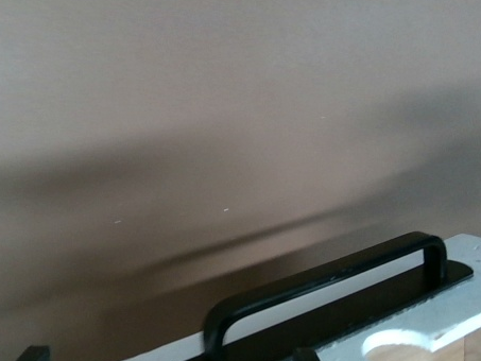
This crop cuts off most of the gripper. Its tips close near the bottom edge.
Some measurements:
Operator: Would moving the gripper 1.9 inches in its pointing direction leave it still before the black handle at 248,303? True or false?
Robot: true
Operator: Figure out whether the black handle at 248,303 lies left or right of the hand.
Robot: right
